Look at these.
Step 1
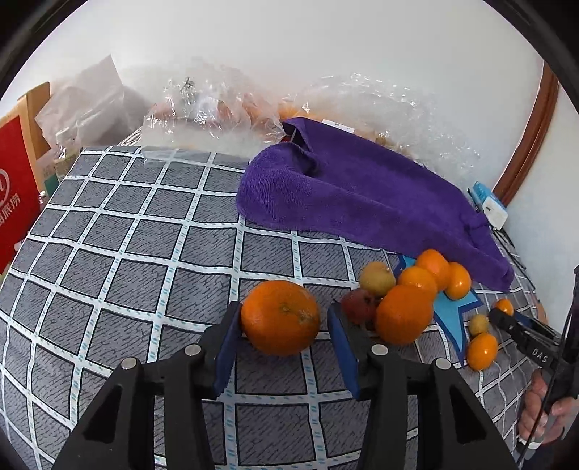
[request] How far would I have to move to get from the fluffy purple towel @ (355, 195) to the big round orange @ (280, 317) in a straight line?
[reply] 11.4 cm
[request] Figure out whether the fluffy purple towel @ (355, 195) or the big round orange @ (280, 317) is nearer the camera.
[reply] The big round orange
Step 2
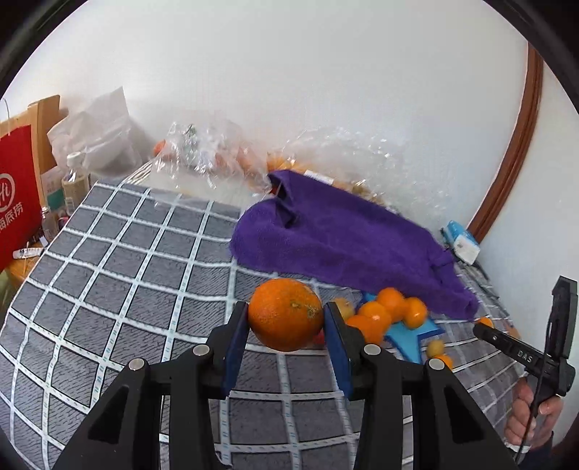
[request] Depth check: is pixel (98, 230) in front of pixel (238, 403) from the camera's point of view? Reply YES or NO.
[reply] NO
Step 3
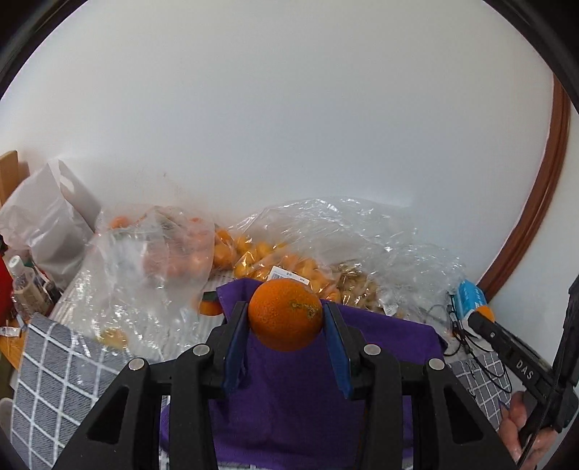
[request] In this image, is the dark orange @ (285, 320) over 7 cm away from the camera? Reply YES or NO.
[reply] YES
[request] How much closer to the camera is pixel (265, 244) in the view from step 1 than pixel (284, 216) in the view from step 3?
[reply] 15.6 cm
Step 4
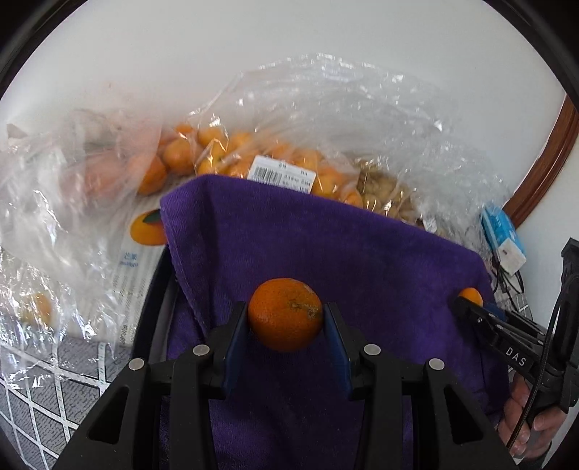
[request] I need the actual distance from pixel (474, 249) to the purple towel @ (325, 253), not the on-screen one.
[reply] 28.9 cm
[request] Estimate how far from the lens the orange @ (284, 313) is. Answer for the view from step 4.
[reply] 10.1 cm
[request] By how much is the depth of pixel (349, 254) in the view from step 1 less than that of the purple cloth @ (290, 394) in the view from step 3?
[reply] 3.0 cm
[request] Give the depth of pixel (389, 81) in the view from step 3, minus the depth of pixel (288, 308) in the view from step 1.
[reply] 14.5 cm
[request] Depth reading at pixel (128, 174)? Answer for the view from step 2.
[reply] 38.4 cm
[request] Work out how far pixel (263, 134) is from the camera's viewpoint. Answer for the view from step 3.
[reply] 30.4 cm
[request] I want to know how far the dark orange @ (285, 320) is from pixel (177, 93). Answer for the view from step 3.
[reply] 36.2 cm
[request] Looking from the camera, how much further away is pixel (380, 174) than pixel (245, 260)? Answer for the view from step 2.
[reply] 24.6 cm
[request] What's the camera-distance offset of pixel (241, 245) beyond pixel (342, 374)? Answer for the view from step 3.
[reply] 24.8 cm
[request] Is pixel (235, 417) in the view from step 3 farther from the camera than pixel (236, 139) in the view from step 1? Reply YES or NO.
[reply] NO
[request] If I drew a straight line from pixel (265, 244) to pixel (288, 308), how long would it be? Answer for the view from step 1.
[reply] 6.9 cm
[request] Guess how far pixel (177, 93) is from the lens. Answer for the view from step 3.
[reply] 25.3 cm
